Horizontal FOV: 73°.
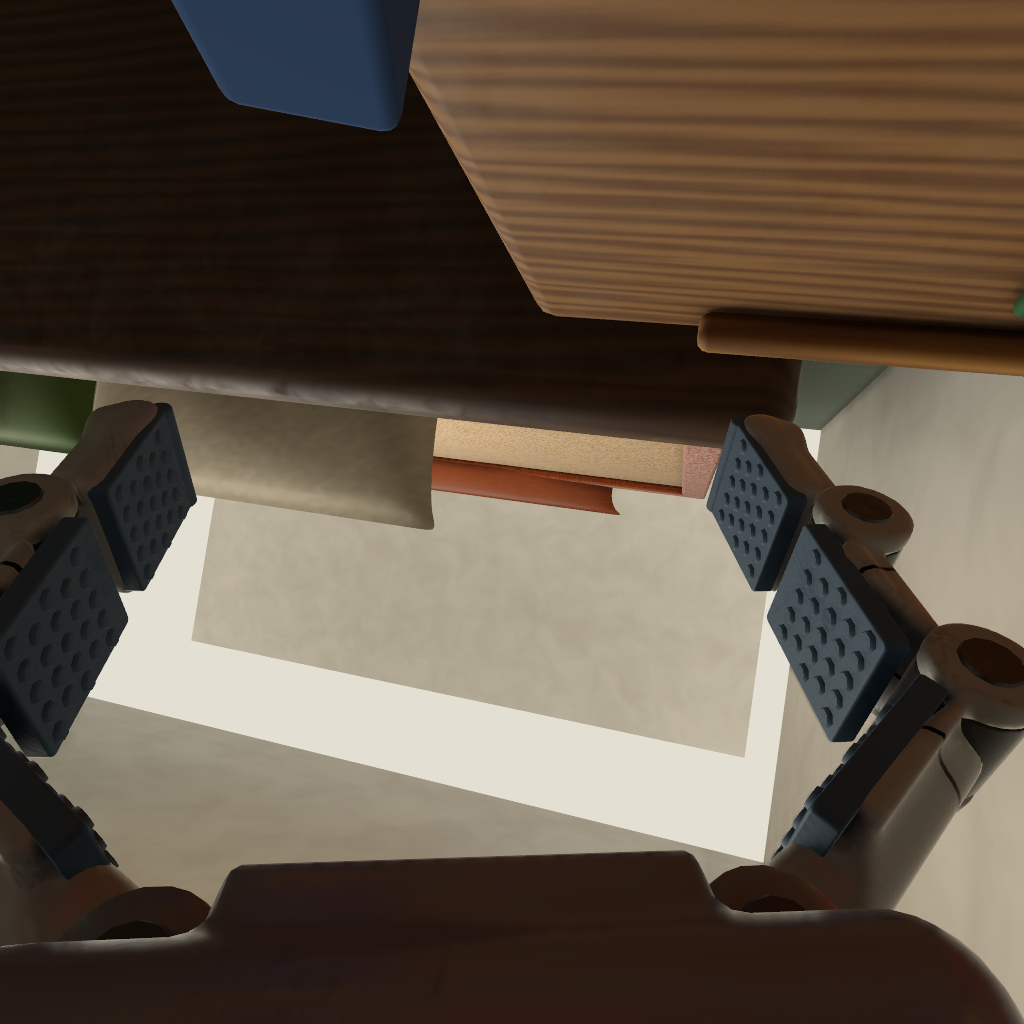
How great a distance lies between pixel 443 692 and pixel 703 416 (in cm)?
708.3

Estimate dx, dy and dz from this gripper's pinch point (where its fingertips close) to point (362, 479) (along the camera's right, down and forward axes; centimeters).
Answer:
(-21.4, -3.7, 89.9)

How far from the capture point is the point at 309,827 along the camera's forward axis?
12.499ft

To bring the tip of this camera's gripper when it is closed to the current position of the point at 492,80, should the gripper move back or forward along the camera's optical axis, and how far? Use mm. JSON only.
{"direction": "forward", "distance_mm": 125}

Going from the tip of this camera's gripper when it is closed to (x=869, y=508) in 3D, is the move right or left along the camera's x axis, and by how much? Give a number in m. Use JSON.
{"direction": "right", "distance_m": 0.068}

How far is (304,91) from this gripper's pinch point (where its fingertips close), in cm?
13.1

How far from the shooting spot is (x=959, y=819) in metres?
1.687

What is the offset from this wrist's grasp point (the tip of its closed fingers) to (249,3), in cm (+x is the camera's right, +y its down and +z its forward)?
(-5.2, -11.0, 2.5)

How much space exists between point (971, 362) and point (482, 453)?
8.907 feet

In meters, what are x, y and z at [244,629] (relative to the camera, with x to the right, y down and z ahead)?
(-3.065, 1.346, 7.913)

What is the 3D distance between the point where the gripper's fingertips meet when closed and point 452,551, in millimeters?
7290

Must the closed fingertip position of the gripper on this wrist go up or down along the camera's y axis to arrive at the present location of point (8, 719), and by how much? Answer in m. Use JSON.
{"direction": "down", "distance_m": 0.038}

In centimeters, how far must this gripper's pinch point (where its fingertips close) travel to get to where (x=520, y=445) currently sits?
251.9

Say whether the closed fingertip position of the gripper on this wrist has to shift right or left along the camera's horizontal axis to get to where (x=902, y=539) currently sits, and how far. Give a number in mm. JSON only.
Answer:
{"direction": "right", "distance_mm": 71}

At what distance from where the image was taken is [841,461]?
3.607m

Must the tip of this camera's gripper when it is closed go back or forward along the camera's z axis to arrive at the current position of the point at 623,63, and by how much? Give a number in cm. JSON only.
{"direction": "forward", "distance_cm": 10.5}

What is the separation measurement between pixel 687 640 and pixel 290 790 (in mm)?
3993

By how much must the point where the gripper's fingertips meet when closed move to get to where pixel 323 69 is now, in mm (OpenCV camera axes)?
(-40, -107, 46)

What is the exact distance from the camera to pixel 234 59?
7.33 inches

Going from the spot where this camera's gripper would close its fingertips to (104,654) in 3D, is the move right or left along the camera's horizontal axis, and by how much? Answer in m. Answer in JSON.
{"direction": "left", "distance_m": 0.052}
